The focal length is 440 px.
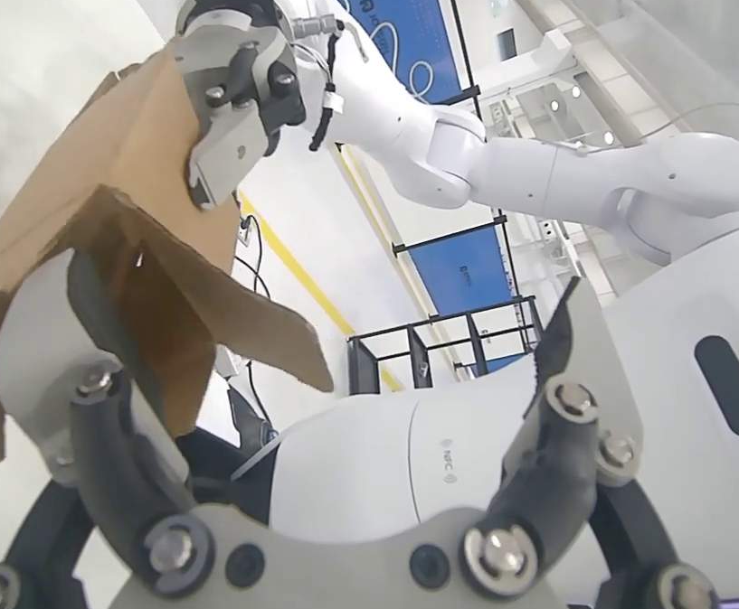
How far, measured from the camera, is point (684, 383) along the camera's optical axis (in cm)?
31.4

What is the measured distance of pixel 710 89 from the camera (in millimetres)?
4064

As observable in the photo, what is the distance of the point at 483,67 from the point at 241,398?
5.739m

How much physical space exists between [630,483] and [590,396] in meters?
0.016

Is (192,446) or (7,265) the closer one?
(7,265)

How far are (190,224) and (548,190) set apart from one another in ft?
1.456

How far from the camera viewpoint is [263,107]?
0.181 m

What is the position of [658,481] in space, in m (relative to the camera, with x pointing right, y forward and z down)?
(0.198, 0.310, 0.121)

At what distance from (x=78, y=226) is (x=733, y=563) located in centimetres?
39.0

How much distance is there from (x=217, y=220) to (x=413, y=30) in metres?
3.183

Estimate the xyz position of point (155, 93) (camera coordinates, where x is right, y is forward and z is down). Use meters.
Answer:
(-0.071, 0.132, -0.070)

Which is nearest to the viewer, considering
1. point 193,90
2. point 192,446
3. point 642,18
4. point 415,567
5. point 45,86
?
point 415,567

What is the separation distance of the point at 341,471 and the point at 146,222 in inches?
16.56

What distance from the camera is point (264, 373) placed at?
1.722 meters

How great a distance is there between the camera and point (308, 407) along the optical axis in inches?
79.34

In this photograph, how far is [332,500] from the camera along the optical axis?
469mm

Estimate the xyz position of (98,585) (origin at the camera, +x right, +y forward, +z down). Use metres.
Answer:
(-0.195, 0.307, 0.203)

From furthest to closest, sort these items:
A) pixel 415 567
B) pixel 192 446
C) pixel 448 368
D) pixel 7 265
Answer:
1. pixel 448 368
2. pixel 192 446
3. pixel 7 265
4. pixel 415 567

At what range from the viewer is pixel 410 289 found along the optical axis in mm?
4602

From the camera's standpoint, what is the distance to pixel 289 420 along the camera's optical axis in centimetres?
183.6

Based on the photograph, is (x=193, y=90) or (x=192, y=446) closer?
(x=193, y=90)

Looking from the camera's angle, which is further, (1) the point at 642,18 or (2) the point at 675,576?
(1) the point at 642,18

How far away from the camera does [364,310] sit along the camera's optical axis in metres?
3.135
